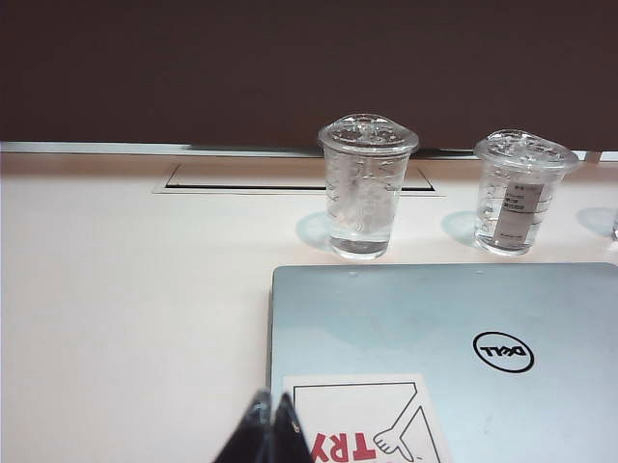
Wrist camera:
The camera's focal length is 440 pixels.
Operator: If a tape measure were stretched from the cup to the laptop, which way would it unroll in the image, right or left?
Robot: Right
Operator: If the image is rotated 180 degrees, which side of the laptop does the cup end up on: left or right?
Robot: Right
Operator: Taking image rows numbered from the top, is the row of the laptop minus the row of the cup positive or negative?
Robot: Positive
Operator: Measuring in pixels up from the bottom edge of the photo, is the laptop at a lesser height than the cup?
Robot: Yes
